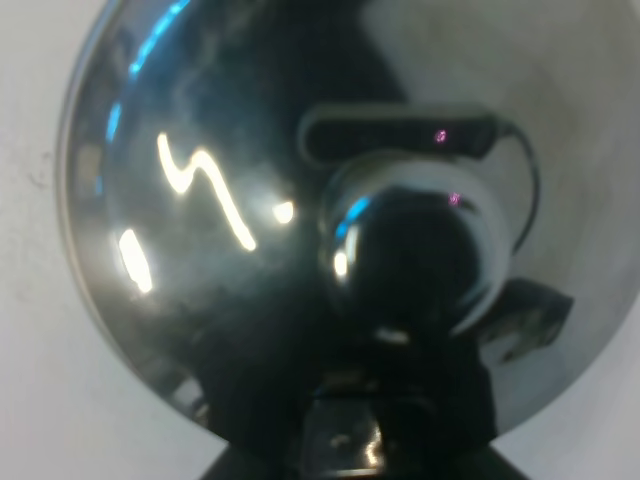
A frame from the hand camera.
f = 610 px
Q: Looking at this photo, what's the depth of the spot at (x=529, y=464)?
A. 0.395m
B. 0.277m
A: B. 0.277m
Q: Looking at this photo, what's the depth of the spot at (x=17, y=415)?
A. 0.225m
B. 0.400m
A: A. 0.225m
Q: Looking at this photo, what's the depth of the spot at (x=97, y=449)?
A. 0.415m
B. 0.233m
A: B. 0.233m
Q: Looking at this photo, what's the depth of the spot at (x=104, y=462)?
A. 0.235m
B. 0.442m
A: A. 0.235m
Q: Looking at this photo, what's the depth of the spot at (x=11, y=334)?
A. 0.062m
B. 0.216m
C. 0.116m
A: B. 0.216m
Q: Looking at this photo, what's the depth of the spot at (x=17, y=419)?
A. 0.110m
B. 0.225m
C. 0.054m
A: B. 0.225m
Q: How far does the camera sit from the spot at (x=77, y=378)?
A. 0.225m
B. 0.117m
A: A. 0.225m
